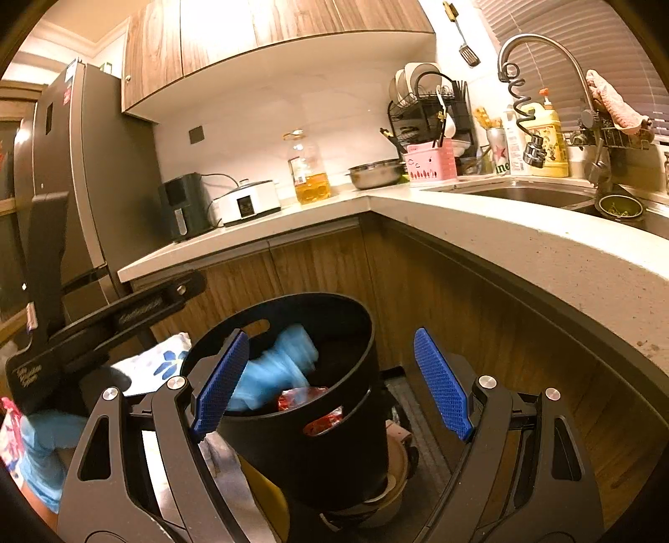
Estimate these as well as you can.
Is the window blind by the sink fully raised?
No, it is lowered.
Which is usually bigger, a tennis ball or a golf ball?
A tennis ball is usually bigger than a golf ball.
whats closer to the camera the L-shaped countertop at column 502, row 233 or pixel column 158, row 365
The L-shaped countertop at column 502, row 233.
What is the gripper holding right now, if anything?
The gripper is not holding anything; its jaws are open.
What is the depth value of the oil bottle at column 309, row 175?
About 1.042 meters.
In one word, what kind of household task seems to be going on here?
Cleaning
